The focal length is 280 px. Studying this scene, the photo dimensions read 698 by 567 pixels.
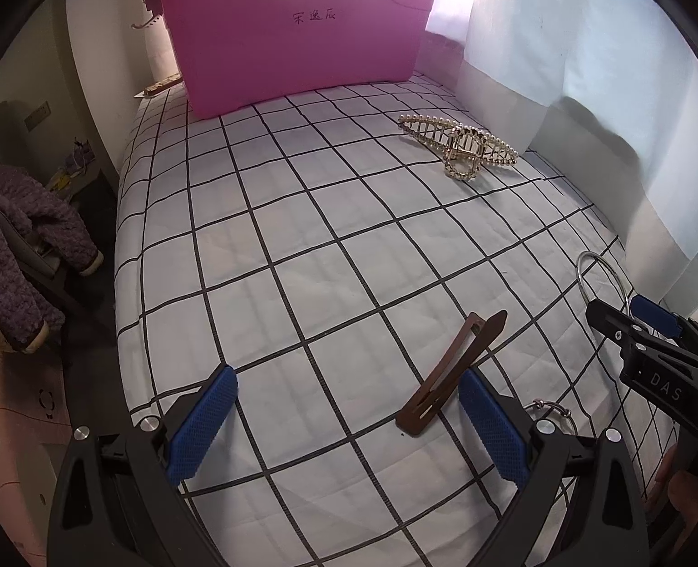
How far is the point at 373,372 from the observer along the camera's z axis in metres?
0.119

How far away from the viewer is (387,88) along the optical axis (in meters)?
0.296

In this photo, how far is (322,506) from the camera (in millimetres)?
86

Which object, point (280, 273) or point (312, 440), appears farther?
point (280, 273)

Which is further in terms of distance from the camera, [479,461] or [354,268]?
[354,268]

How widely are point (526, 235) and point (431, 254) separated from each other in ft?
0.279

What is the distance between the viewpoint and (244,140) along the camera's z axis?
0.213 metres

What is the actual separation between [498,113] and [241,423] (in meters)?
0.348

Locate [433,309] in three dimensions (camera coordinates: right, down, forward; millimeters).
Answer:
(43, 13, 137)

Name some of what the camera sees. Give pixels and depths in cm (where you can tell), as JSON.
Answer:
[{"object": "brown flat hair clip", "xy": [452, 371], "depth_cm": 10.6}, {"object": "pink bin", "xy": [294, 44]}, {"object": "purple coat", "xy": [1, 280]}]

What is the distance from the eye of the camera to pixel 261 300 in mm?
134

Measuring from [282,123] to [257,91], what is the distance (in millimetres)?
71

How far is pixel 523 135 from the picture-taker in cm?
22.1

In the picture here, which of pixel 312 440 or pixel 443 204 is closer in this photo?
pixel 312 440

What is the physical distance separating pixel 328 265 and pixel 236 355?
0.066 m

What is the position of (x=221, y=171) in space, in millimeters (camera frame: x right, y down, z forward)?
(-99, -87, 188)

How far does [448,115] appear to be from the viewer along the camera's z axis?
26.3 centimetres

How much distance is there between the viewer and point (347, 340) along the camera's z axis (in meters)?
0.126
